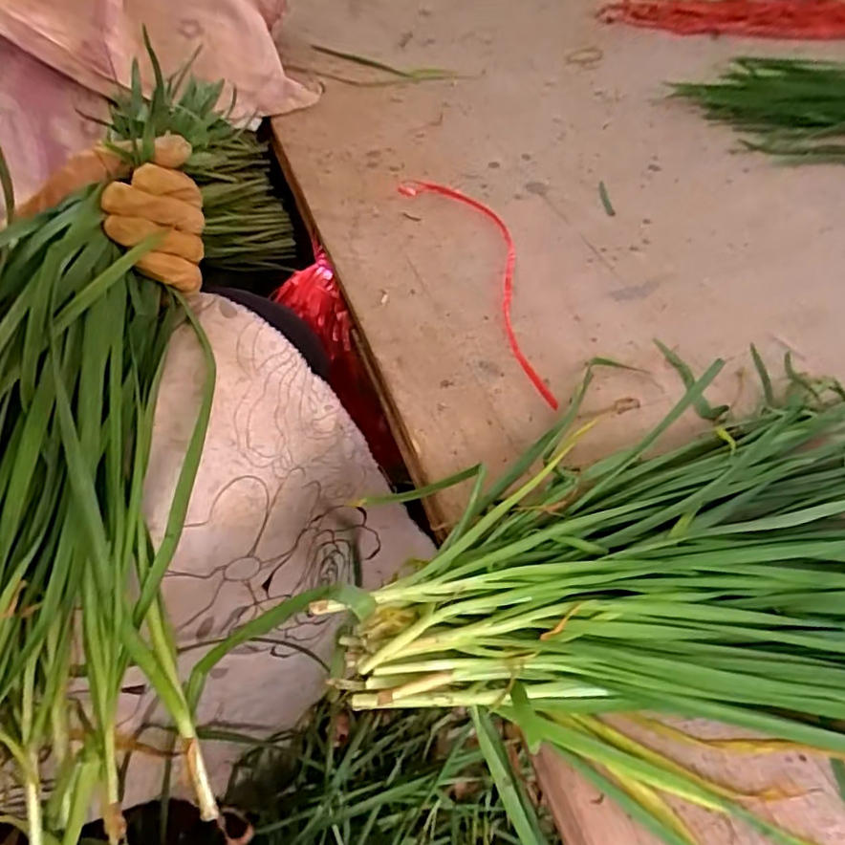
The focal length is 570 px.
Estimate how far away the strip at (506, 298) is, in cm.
44.4
